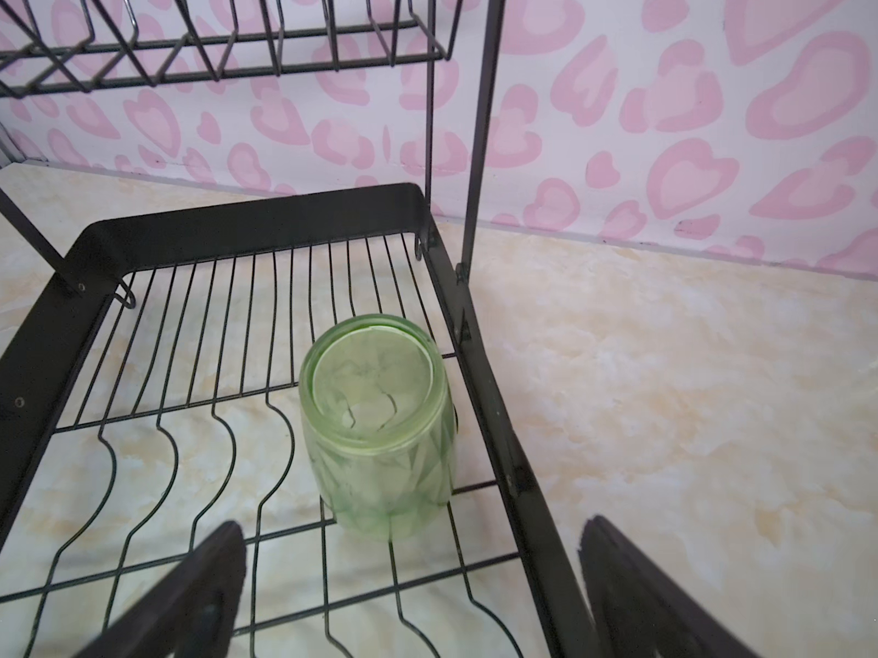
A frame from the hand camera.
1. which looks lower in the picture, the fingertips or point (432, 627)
Point (432, 627)
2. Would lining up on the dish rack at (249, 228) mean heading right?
No
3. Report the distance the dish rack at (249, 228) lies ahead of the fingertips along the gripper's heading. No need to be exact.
0.27 m
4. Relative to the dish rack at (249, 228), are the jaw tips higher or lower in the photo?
Lower
